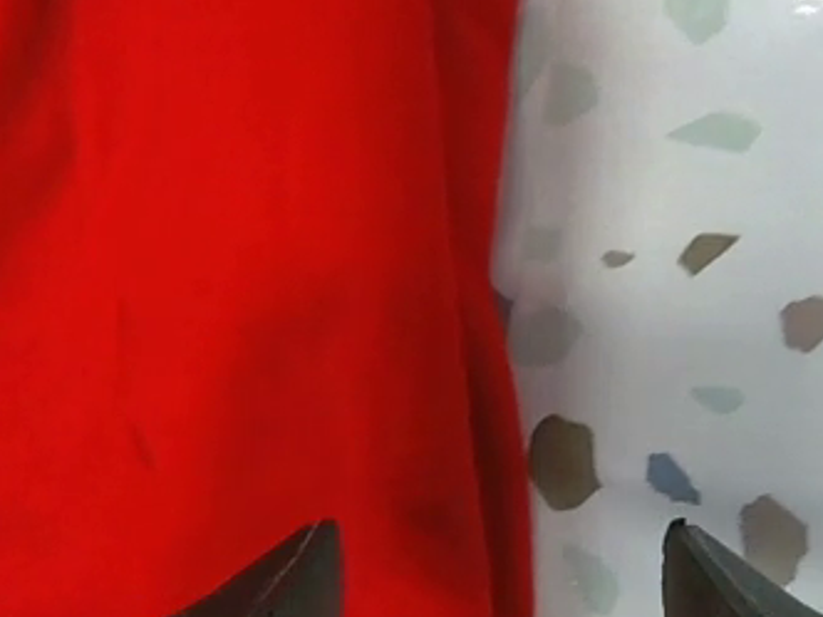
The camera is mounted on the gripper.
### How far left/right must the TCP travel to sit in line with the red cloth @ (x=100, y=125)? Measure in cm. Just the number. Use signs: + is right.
-7.4

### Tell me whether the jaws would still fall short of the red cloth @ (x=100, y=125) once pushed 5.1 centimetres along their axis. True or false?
true

